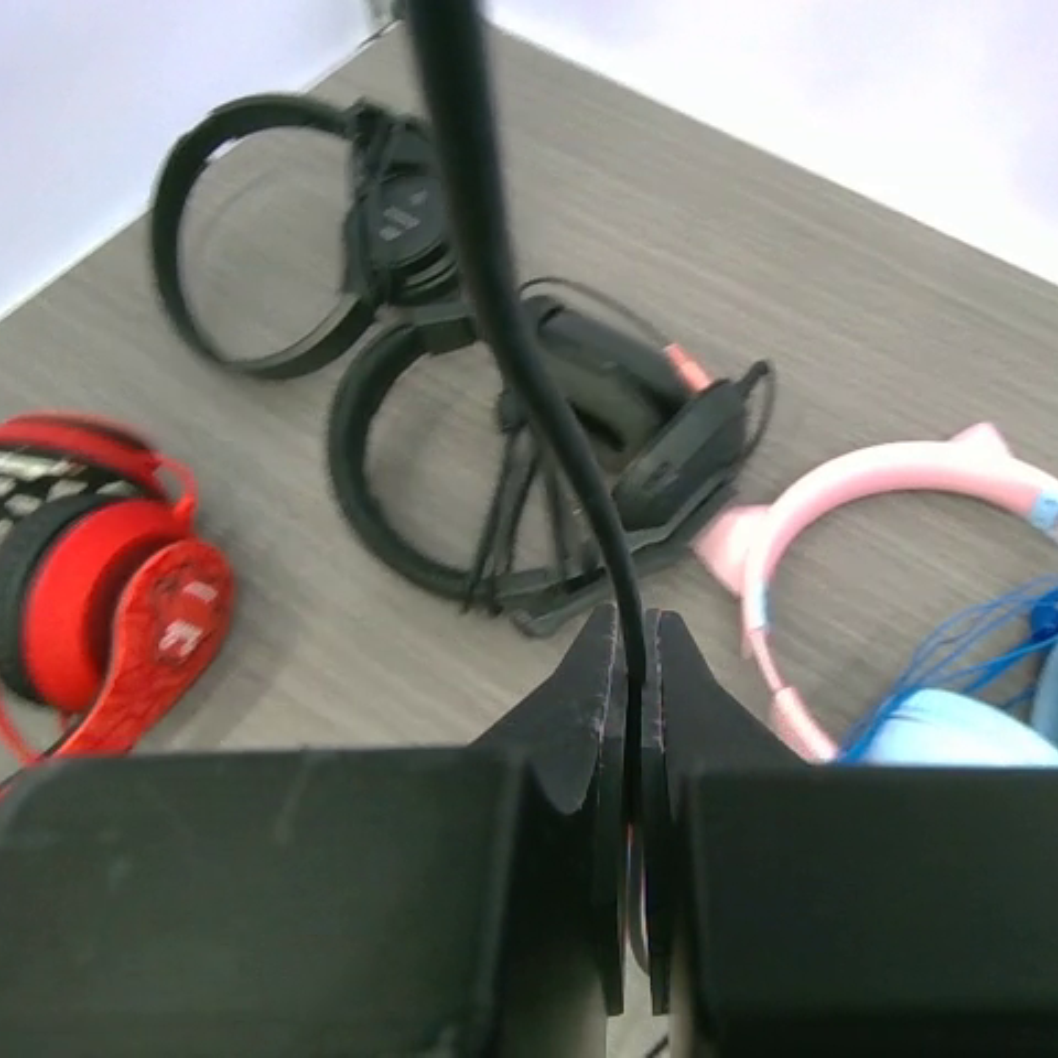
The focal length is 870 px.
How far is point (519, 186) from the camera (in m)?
0.526
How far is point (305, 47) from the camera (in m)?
0.605
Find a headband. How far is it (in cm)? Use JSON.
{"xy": [973, 463], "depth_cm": 41.0}
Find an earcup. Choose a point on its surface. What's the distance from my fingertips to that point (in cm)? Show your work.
Where the fingertips would meet: at (639, 632), depth ~ 14.9 cm
Earcup: at (58, 574), depth ~ 31.0 cm
Forward = object depth - fingertip depth = 31.0 - 14.9 = 16.1 cm
Right of the fingertips ~ -21.4 cm
Down from the fingertips ~ -0.1 cm
Total distance = sqrt(forward**2 + right**2 + down**2) = sqrt(16.1**2 + (-21.4)**2 + (-0.1)**2) = 26.8 cm
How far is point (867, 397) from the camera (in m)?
0.459
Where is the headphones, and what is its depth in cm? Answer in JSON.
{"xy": [106, 605], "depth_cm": 31.9}
